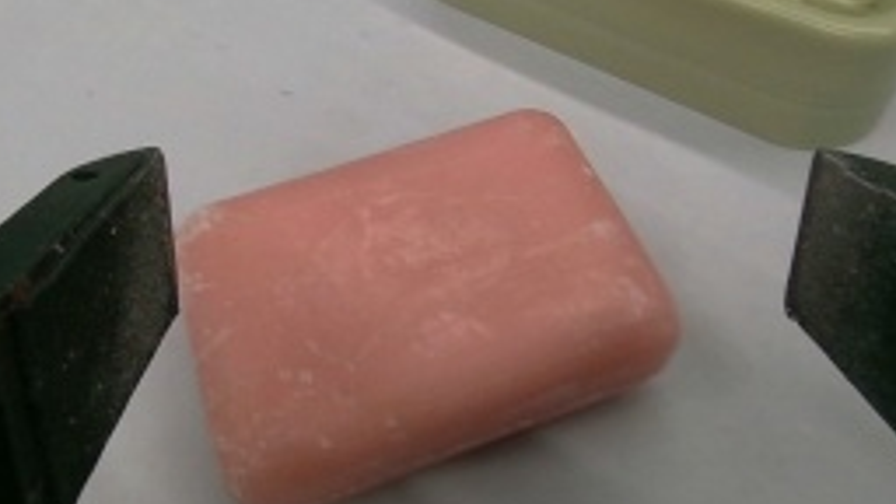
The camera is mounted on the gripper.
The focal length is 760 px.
grip width for the soap @ (428, 299)	5 cm
depth at the soap @ (428, 299)	12 cm
the soap @ (428, 299) estimated length	7 cm
